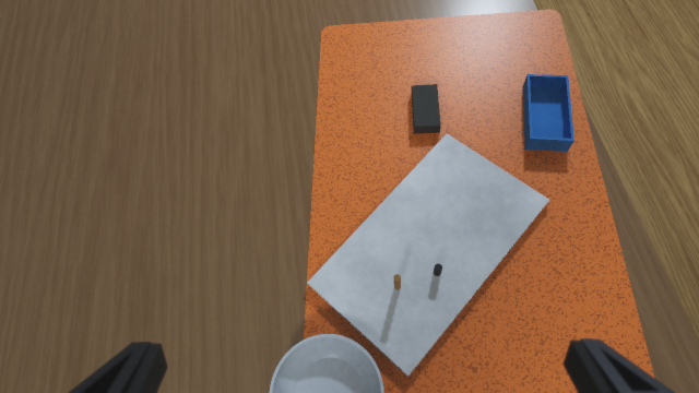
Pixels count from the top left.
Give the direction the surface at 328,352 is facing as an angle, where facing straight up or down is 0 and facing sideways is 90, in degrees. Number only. 35
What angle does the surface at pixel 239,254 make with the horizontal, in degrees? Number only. 0
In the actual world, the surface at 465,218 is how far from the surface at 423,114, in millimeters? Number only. 124
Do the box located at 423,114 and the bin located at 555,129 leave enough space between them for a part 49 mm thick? yes
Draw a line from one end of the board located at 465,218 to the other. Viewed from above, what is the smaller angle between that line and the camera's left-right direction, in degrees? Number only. 47
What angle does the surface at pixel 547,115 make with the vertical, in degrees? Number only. 90
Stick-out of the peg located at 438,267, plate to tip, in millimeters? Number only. 15
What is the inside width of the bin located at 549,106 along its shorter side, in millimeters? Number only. 36
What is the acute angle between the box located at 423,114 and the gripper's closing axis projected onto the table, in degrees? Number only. 89
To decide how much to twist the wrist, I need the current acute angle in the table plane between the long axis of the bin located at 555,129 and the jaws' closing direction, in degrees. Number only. 82
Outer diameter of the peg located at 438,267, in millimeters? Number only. 7
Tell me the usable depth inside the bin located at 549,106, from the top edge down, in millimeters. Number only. 18
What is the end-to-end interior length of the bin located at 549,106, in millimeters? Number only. 76
